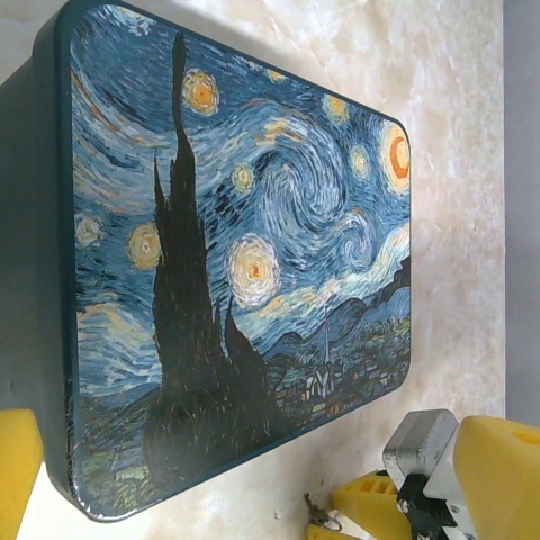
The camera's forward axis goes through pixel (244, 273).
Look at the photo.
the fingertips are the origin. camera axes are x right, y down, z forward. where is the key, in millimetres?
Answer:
48, 126, 197
